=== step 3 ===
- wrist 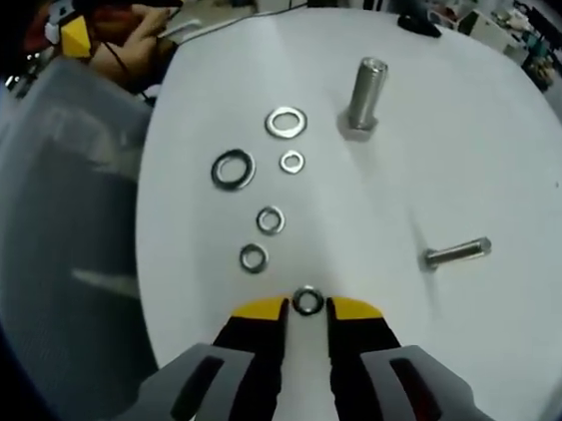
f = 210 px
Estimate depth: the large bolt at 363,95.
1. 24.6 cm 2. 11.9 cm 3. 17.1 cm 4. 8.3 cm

2

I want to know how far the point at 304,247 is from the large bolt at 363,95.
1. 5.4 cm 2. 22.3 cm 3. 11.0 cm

3

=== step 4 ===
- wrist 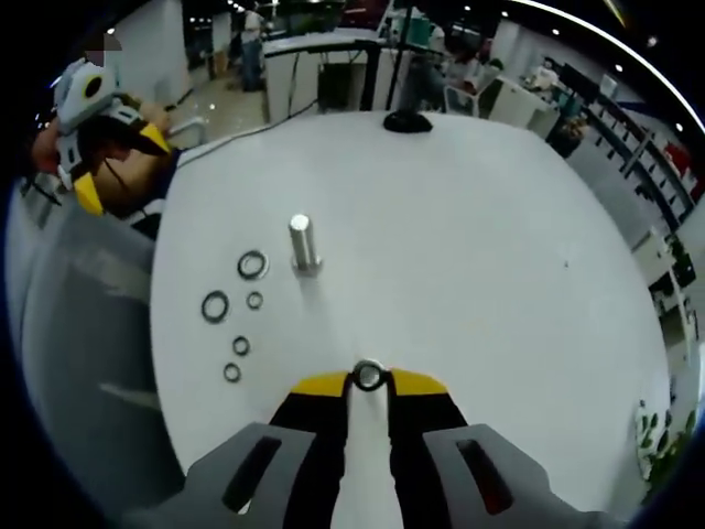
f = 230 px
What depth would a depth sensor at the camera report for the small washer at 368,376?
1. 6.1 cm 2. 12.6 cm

2

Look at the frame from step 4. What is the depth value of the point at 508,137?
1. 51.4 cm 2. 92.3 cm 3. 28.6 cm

1

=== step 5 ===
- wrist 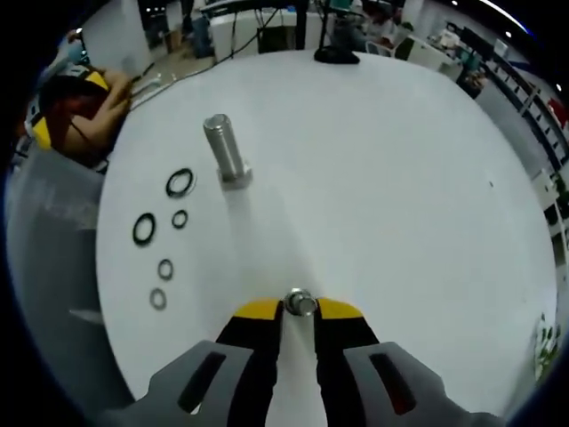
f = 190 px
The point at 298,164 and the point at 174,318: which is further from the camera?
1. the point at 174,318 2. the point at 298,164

2

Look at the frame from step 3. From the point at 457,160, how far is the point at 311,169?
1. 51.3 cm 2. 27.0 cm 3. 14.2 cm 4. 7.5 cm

3

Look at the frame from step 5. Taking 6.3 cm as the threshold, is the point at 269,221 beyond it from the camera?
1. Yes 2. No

1

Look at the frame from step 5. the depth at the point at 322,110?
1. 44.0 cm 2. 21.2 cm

2

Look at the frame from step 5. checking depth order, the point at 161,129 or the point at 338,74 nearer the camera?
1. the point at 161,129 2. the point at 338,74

1

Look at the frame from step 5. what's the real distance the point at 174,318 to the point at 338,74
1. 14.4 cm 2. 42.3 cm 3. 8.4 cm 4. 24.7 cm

2

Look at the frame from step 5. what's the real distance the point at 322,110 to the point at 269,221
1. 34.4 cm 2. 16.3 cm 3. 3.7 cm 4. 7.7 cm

2

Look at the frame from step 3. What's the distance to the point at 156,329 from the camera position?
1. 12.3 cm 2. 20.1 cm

1

